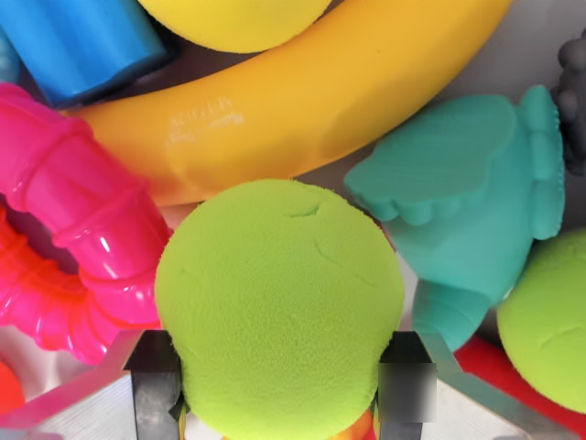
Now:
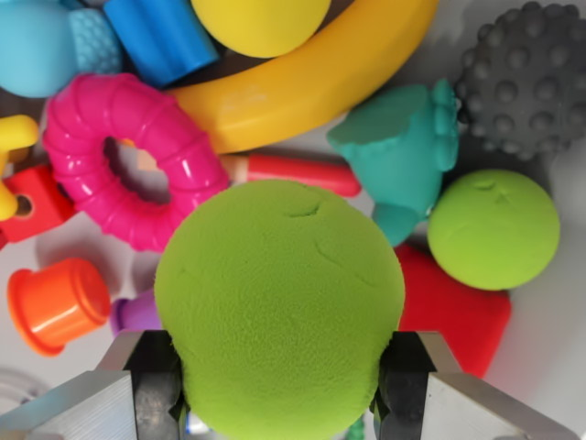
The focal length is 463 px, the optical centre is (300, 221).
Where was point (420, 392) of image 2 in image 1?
on the gripper
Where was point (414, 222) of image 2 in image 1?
[484, 313]
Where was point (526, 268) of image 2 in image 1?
out of view
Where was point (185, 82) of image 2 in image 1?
[122, 92]
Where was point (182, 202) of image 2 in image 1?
[102, 296]
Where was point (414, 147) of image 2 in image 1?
[500, 203]
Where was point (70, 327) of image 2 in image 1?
out of view
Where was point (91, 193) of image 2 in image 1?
out of view
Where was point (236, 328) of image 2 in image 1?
moved
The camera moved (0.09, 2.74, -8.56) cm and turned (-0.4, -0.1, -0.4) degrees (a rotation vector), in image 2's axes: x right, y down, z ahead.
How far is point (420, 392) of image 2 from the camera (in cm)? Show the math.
In image 1: it moves with the camera, so can't triangulate
Estimated depth ≈ 9.3 cm
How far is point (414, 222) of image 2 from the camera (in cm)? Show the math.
In image 1: (484, 313)
Lens distortion: small
With the camera's turn undone = (484, 313) rotated by (0.4, 0.1, 0.4) degrees = (484, 311)
Shift in y = 311 − 222 = 89 px
Pixels from centre = 311 − 221 = 90 px
Depth = (focal length × move down − pixels from centre × move ahead) / shift = (463 × 2.74 − 90 × (-8.56)) / 89 = (1268.62 − (-770.4)) / 89 = 2039.02 / 89 = 22.9 cm
